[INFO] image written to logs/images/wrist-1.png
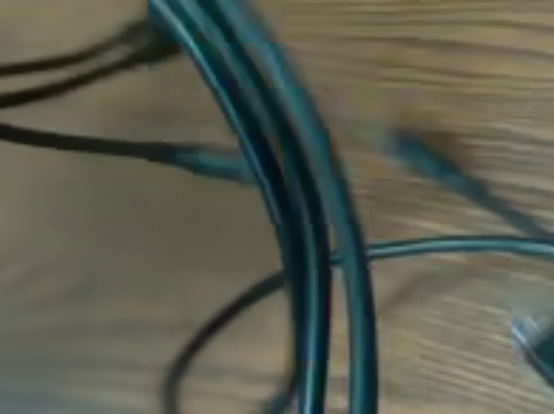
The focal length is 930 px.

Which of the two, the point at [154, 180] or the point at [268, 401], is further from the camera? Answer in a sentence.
The point at [154, 180] sits farther back.

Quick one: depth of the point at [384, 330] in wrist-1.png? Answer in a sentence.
I'd say 13.0 inches.

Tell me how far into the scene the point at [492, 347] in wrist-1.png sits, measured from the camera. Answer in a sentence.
It's roughly 11.9 inches from the lens.

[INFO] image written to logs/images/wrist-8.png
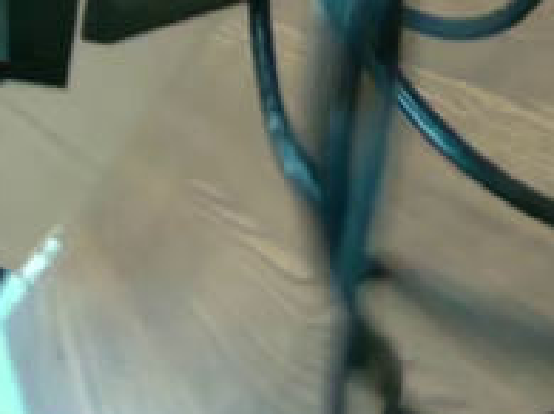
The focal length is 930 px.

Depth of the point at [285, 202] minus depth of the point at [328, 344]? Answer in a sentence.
The point at [285, 202] is farther by 5.1 inches.

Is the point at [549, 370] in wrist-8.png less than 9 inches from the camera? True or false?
False.

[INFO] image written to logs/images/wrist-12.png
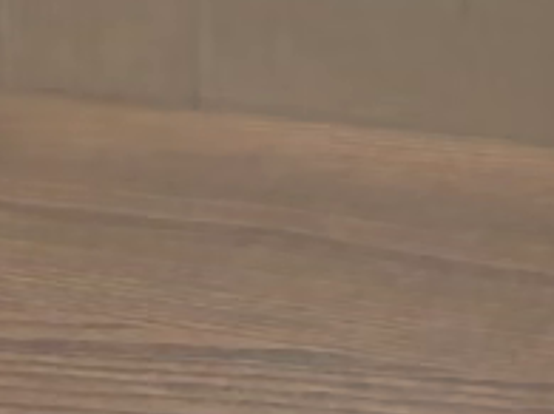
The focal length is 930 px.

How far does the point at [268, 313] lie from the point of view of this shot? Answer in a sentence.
I'd estimate 17.5 inches.

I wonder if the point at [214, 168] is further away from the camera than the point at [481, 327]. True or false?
True.

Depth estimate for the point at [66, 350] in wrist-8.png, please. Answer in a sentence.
It's roughly 34.1 inches from the lens.

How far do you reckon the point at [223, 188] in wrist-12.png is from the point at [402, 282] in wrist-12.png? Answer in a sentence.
I get 5.4 inches.

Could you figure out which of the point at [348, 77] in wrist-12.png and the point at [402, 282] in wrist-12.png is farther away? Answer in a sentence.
That would be the point at [348, 77] in wrist-12.png.

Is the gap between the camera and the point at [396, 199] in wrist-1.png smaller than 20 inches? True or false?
True.

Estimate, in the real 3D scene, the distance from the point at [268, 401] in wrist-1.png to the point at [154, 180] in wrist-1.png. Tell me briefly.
Estimated: 5.0 inches.

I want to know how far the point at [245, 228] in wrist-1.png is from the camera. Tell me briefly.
Depth: 15.2 inches.

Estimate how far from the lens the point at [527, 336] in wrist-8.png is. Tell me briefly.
17.8 inches or so.

